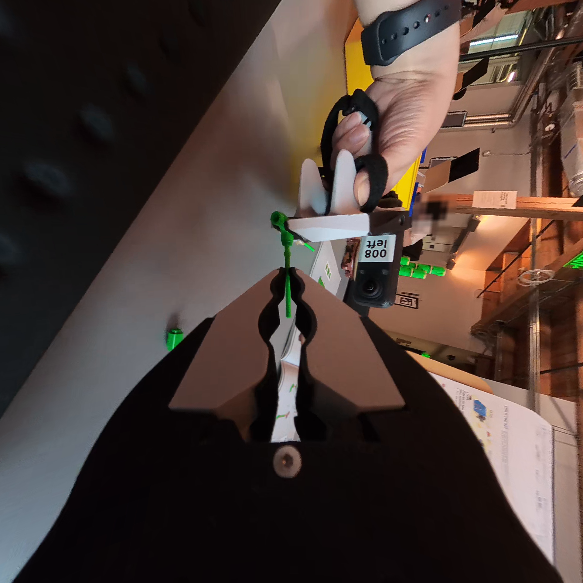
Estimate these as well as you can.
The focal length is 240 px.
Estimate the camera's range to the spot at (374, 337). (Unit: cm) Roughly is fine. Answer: The spot at (374, 337) sits about 9 cm away.
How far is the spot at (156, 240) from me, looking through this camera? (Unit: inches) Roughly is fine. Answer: I'd say 5 in.
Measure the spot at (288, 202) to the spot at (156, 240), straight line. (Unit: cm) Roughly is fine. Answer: Just about 14 cm.
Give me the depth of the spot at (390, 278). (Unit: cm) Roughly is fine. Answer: The camera is 26 cm from the spot at (390, 278).
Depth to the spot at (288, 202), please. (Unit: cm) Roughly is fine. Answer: The camera is 23 cm from the spot at (288, 202).
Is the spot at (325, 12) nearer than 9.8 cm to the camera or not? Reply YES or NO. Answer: NO
